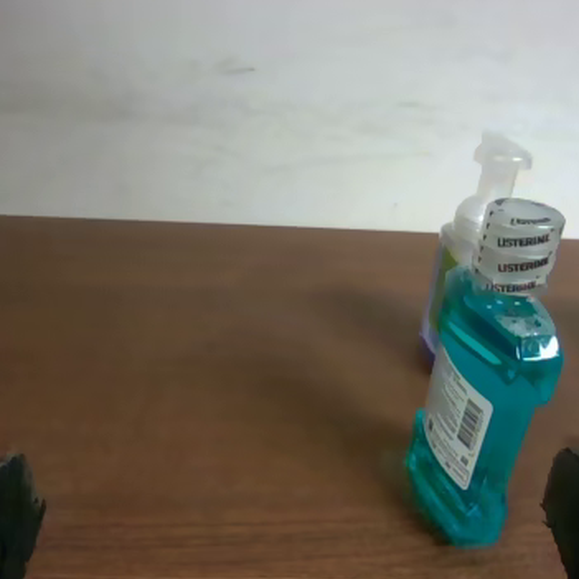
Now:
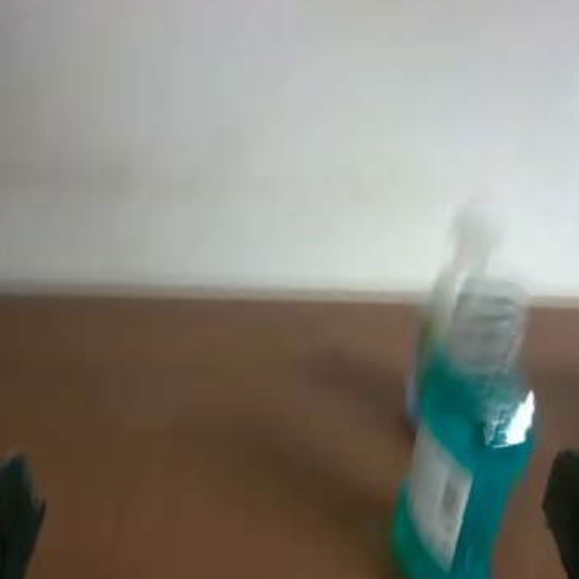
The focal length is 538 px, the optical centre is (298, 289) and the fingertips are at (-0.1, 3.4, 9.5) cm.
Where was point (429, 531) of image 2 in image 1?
[446, 459]
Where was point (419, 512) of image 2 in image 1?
[436, 440]
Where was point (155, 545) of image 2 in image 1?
[166, 473]
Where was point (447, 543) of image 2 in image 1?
[465, 470]
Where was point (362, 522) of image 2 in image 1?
[376, 453]
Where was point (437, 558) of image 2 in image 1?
[454, 485]
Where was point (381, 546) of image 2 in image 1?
[396, 476]
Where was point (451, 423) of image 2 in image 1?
[474, 347]
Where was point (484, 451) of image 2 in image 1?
[512, 370]
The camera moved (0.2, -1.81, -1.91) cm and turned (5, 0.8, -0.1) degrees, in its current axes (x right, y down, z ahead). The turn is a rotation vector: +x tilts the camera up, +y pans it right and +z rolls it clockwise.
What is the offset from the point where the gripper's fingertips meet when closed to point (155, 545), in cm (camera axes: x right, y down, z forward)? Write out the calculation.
Same point in image 1: (166, 473)
Lens distortion: small
Corrected for the turn = (166, 473) rotated by (-5, -0.8, 0.1) degrees = (153, 528)
Disparity in y = 528 - 545 = -17 px
Pixels from centre = 528 - 289 = 239 px
Depth = (focal length × move down - pixels from centre × move ahead) / disparity = (538 × (-1.81) - 239 × (-1.91)) / (-17) = (-973.78 - (-456.49)) / (-17) = -517.29 / (-17) = 30.4 cm
Right of the camera = (x - centre x) × depth / focal length = (155 - 298) × 30.4 / 538 = -8.1 cm
Down from the camera = (y - centre y) × depth / focal length = (545 - 289) × 30.4 / 538 = 14.5 cm
Offset = (right, down, depth) - fingertips = (-8.1, 14.5, 30.4) - (-0.1, 3.4, 9.5) = (-8.0, 11.1, 20.9) cm
Is that point where the fingertips would close? no
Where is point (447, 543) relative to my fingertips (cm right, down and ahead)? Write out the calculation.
Same point in image 1: (465, 470)
Lens distortion: small
Corrected for the turn = (465, 470) rotated by (-5, -0.8, 0.1) degrees = (462, 523)
Disparity in y = 523 - 543 = -20 px
Pixels from centre = 523 - 289 = 234 px
Depth = (focal length × move down - pixels from centre × move ahead) / disparity = (538 × (-1.81) - 234 × (-1.91)) / (-20) = (-973.78 - (-446.94)) / (-20) = -526.84 / (-20) = 26.3 cm
Right of the camera ≈ 7.4 cm
Down from the camera ≈ 12.6 cm
Offset = (right, down, depth) - fingertips = (7.4, 12.6, 26.3) - (-0.1, 3.4, 9.5) = (7.5, 9.2, 16.8) cm
Is that point where the fingertips would close? no
